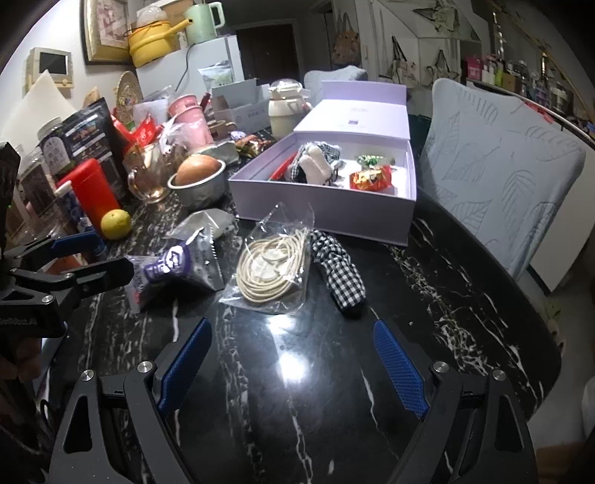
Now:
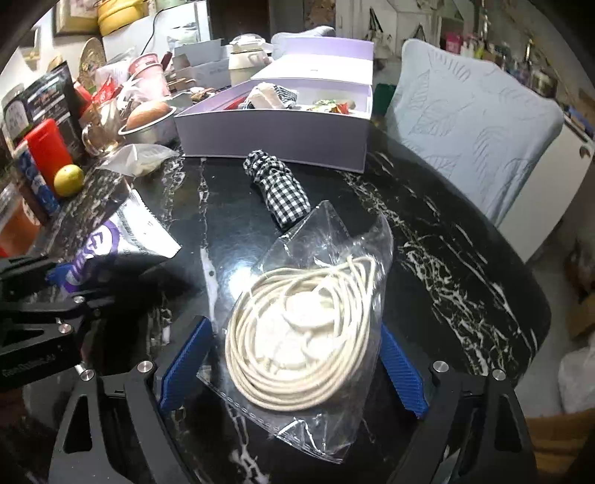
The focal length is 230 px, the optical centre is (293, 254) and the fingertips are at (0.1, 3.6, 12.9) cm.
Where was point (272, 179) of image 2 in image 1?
[332, 264]
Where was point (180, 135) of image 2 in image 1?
[234, 197]
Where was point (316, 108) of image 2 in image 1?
[363, 175]
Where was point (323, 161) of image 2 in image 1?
[372, 235]
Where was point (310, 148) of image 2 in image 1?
[361, 223]
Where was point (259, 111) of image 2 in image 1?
[316, 188]
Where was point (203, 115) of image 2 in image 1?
[260, 183]
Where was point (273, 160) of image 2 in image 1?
[332, 243]
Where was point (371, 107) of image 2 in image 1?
[410, 164]
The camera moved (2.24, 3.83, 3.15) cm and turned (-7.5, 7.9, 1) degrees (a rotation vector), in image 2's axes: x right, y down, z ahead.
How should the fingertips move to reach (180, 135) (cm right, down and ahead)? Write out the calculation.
In image 1: (234, 197)
Lens distortion: too large to triangulate
Estimated depth ≈ 22.8 cm
Right of the camera ≈ -13.7 cm
Down from the camera ≈ -14.5 cm
Offset = (right, down, depth) - fingertips = (-13.7, -14.5, 22.8) - (0.1, 3.6, 12.9) = (-13.8, -18.1, 9.9) cm
If I closed now, would that point be between the fingertips? no
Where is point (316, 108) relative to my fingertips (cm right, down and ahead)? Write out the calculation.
In image 1: (363, 175)
Lens distortion: too large to triangulate
Estimated depth ≈ 25.3 cm
Right of the camera ≈ 3.0 cm
Down from the camera ≈ -18.8 cm
Offset = (right, down, depth) - fingertips = (3.0, -18.8, 25.3) - (0.1, 3.6, 12.9) = (2.9, -22.4, 12.4) cm
If I closed now, would that point be between the fingertips? no
